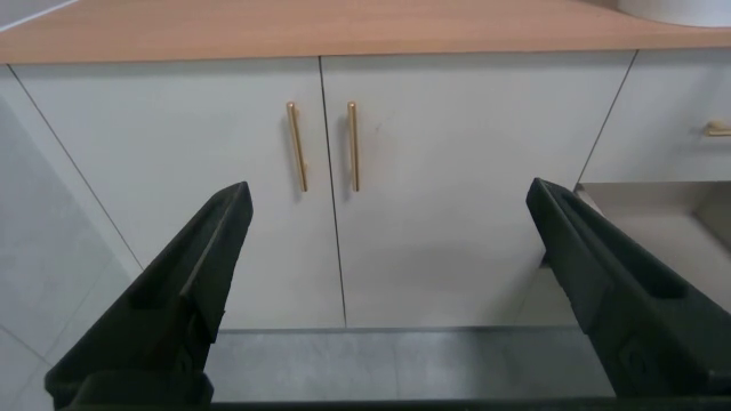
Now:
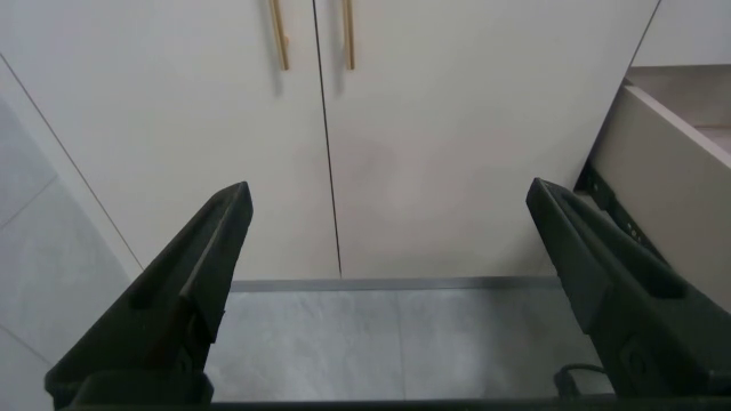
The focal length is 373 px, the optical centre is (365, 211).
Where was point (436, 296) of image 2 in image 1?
[429, 337]
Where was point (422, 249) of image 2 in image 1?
[415, 306]
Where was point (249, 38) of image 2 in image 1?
[276, 166]
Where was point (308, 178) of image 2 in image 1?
[320, 258]
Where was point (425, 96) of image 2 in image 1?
[416, 204]
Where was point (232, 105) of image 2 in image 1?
[260, 209]
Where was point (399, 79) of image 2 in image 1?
[394, 193]
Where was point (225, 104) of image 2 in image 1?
[254, 209]
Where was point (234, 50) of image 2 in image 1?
[264, 174]
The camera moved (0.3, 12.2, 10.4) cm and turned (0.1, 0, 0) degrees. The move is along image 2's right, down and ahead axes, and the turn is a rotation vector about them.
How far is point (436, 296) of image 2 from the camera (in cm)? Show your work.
In image 1: (429, 337)
Lens distortion: small
With the camera's turn undone = (429, 337) rotated by (-0.1, 0, 0) degrees = (429, 338)
Shift in y = 338 - 296 = 42 px
Pixels from centre = 338 - 211 = 127 px
Depth = (focal length * move down - pixels from centre * move ahead) / shift = (373 * 12.2 - 127 * 10.4) / 42 = (4550.6 - 1320.8) / 42 = 3229.8 / 42 = 76.9 cm
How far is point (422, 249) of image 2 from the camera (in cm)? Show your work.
In image 1: (415, 306)
Lens distortion: small
With the camera's turn undone = (415, 306) rotated by (-0.1, 0, 0) degrees = (415, 307)
Shift in y = 307 - 249 = 58 px
Pixels from centre = 307 - 211 = 96 px
Depth = (focal length * move down - pixels from centre * move ahead) / shift = (373 * 12.2 - 96 * 10.4) / 58 = (4550.6 - 998.4) / 58 = 3552.2 / 58 = 61.2 cm
